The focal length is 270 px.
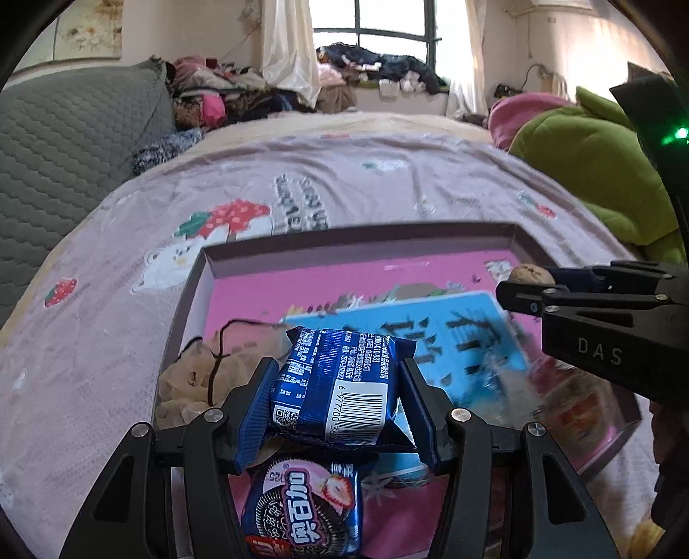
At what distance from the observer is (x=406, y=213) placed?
28.5 cm

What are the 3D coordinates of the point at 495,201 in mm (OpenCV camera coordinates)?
(216, -130, 309)

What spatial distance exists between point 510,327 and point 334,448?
0.512 ft

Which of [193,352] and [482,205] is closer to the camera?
[193,352]

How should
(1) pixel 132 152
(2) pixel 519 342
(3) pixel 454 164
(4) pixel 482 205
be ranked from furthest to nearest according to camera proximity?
(1) pixel 132 152 → (3) pixel 454 164 → (4) pixel 482 205 → (2) pixel 519 342

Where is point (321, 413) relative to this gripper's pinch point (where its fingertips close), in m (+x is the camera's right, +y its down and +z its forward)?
(-0.007, 0.010, -0.037)

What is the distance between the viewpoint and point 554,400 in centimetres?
9.4

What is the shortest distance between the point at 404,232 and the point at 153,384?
22.7 cm

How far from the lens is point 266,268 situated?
0.697ft

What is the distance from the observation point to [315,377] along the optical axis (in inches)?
4.15

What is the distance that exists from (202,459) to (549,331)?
0.12 meters

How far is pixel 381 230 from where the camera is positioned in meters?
0.21

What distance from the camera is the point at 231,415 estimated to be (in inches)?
3.01

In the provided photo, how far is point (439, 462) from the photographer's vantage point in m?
0.06

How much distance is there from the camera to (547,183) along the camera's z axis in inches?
13.67

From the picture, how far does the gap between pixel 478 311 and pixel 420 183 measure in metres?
0.23

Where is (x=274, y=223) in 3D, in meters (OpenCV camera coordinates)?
(-0.071, -0.076, 0.272)

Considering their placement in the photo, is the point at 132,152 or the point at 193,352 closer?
the point at 193,352

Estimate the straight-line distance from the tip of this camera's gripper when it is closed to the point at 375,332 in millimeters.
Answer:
49

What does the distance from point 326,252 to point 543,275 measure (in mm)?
163

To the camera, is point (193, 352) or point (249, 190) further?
point (249, 190)

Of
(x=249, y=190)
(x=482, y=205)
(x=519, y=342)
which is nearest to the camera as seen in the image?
(x=519, y=342)

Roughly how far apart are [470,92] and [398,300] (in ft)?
8.90

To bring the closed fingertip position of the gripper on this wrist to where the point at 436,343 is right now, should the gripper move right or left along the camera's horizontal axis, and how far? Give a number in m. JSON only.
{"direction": "right", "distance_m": 0.064}

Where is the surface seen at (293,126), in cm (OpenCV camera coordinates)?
(-18.0, -64.1, 85.4)

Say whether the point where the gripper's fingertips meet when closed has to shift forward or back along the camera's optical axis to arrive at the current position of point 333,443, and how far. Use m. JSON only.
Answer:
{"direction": "back", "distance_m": 0.037}

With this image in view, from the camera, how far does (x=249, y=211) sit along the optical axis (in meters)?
0.29
